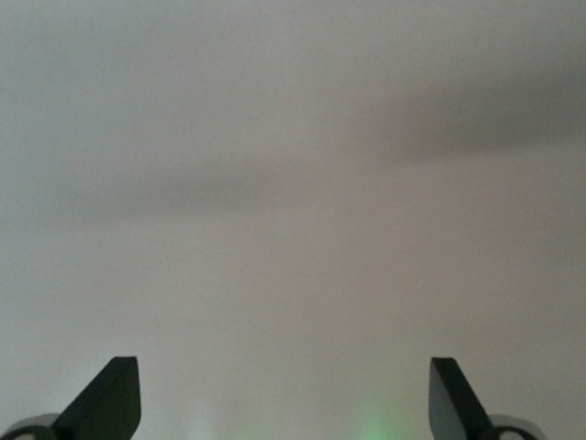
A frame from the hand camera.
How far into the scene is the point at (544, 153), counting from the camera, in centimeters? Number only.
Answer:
28.0
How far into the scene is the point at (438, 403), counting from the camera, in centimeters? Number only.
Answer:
13.8
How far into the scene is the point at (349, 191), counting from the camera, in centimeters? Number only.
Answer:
32.2
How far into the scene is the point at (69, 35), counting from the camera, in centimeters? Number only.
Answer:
30.1
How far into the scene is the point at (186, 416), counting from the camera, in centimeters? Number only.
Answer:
50.9
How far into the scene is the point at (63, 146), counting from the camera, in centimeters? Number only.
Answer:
35.0
